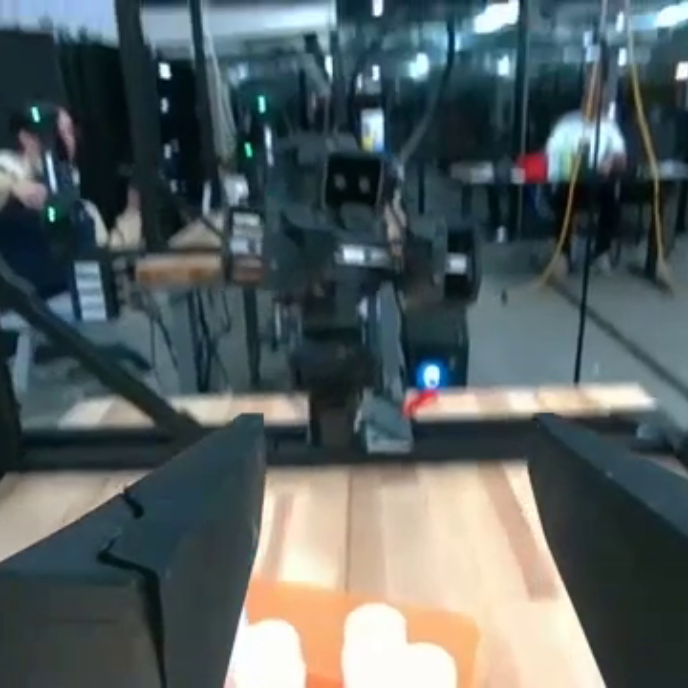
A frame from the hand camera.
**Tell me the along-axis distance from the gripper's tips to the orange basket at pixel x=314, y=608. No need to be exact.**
21 cm.

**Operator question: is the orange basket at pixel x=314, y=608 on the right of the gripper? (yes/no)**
No.

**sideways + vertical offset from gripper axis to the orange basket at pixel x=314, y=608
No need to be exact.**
Left: 3 cm, down: 24 cm.

